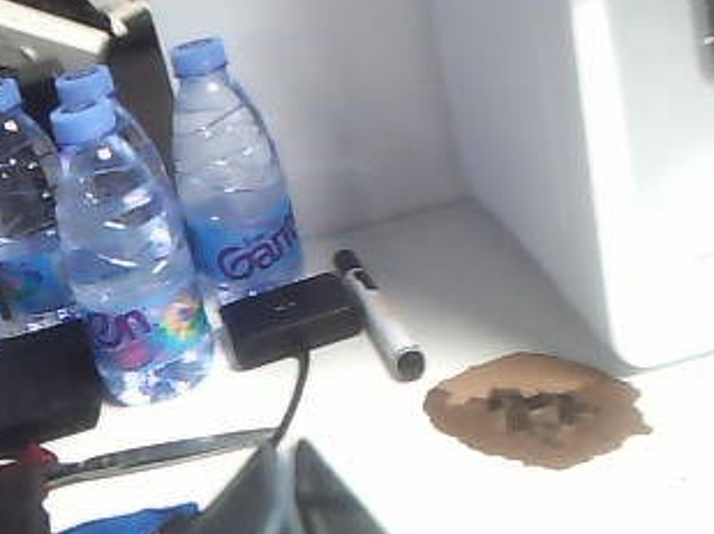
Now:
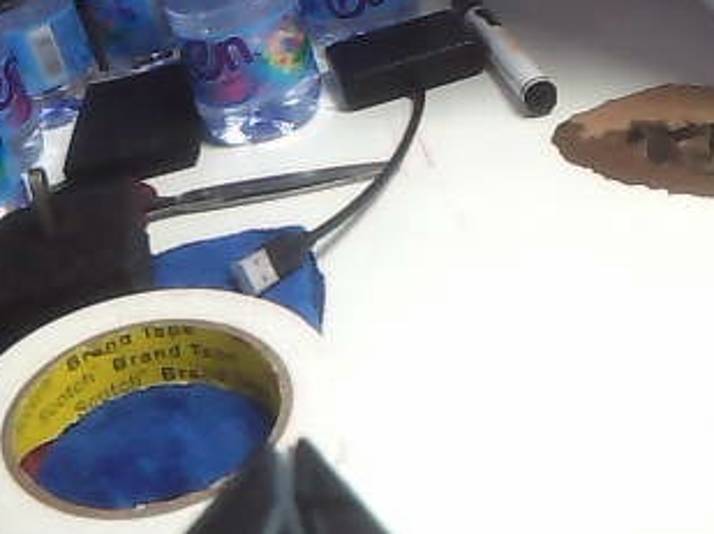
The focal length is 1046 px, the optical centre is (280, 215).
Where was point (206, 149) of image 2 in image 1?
[107, 409]
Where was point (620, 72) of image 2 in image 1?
[480, 338]
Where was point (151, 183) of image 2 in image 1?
[52, 448]
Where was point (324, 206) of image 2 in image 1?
[217, 474]
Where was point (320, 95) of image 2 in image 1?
[213, 353]
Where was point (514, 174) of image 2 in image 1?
[388, 442]
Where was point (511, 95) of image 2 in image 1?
[386, 359]
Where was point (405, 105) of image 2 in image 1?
[291, 366]
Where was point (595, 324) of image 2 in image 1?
out of view
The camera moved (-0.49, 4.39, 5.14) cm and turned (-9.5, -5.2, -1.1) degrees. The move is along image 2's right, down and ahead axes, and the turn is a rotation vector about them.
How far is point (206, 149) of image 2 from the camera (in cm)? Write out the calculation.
Match in image 1: (107, 409)
Lens distortion: small
With the camera's turn undone = (107, 409) rotated by (9.5, 5.2, 1.1) degrees = (204, 230)
Shift in y = 230 - 149 = 81 px
Pixels from centre = 230 - 215 = 15 px
Depth = (focal length * move down - pixels from centre * move ahead) / shift = (1046 * 4.39 - 15 * 5.14) / 81 = (4591.94 - 77.1) / 81 = 4514.84 / 81 = 55.7 cm
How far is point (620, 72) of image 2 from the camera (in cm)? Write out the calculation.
Match in image 1: (480, 338)
Lens distortion: small
With the camera's turn undone = (480, 338) rotated by (9.5, 5.2, 1.1) degrees = (578, 169)
Shift in y = 169 - 72 = 97 px
Pixels from centre = 169 - 215 = -46 px
Depth = (focal length * move down - pixels from centre * move ahead) / shift = (1046 * 4.39 - (-46) * 5.14) / 97 = (4591.94 - (-236.44)) / 97 = 4828.38 / 97 = 49.8 cm
